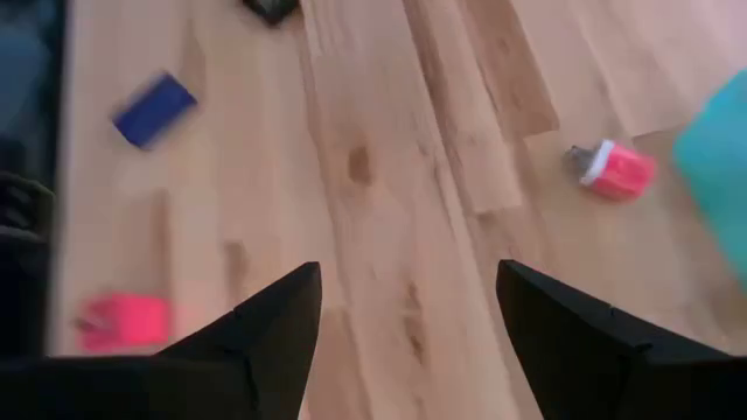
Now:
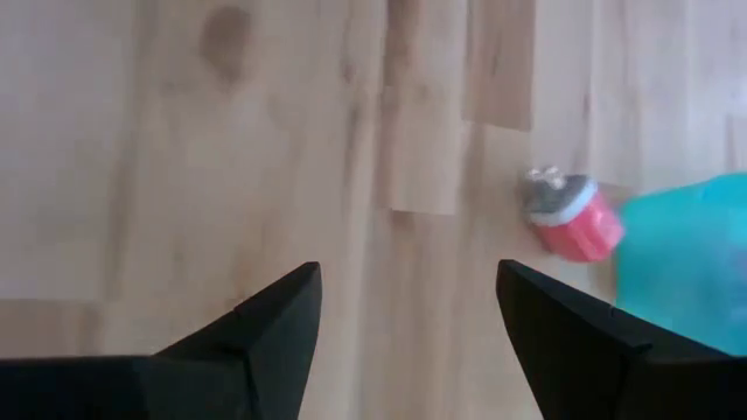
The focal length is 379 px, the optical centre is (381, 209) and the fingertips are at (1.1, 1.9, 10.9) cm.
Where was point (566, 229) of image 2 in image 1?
[602, 181]
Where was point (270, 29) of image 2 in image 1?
[377, 149]
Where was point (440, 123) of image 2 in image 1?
[490, 152]
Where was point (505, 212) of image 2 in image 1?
[561, 186]
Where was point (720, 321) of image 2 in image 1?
out of view
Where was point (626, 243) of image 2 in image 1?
[689, 171]
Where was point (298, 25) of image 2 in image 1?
[389, 140]
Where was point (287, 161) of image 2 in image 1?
[408, 212]
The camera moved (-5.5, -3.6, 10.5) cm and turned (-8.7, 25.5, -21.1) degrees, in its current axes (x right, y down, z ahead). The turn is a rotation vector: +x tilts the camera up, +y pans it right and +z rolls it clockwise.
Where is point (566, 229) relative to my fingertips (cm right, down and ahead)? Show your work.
Match in image 1: (602, 181)
Lens distortion: small
Without the rotation = (602, 181) rotated by (8.7, -25.5, 21.1) degrees = (422, 173)
Parallax in x = 422 - 566 = -144 px
Pixels from centre = 422 - 381 = 41 px
Depth = (focal length * move right - pixels from centre * move ahead) / parallax = (379 * (-5.5) - 41 * 10.5) / (-144) = (-2084.5 - 430.5) / (-144) = -2515 / (-144) = 17.5 cm
Right of the camera = (x - centre x) * depth / focal length = (566 - 381) * 17.5 / 379 = 8.5 cm
Down from the camera = (y - centre y) * depth / focal length = (229 - 209) * 17.5 / 379 = 0.9 cm
Offset = (right, down, depth) - fingertips = (8.5, 0.9, 17.5) - (1.1, 1.9, 10.9) = (7.4, -1.0, 6.6) cm
Would the fingertips close on that exact spot? no
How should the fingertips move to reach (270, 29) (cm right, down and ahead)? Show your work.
Match in image 1: (377, 149)
Lens distortion: small
Without the rotation = (377, 149) rotated by (8.7, -25.5, 21.1) degrees = (234, 48)
Parallax in x = 234 - 270 = -36 px
Pixels from centre = 234 - 381 = -147 px
Depth = (focal length * move right - pixels from centre * move ahead) / parallax = (379 * (-5.5) - (-147) * 10.5) / (-36) = (-2084.5 - (-1543.5)) / (-36) = -541 / (-36) = 15.0 cm
Right of the camera = (x - centre x) * depth / focal length = (270 - 381) * 15.0 / 379 = -4.4 cm
Down from the camera = (y - centre y) * depth / focal length = (29 - 209) * 15.0 / 379 = -7.1 cm
Offset = (right, down, depth) - fingertips = (-4.4, -7.1, 15.0) - (1.1, 1.9, 10.9) = (-5.5, -9.0, 4.1) cm
Would the fingertips close on that exact spot? no
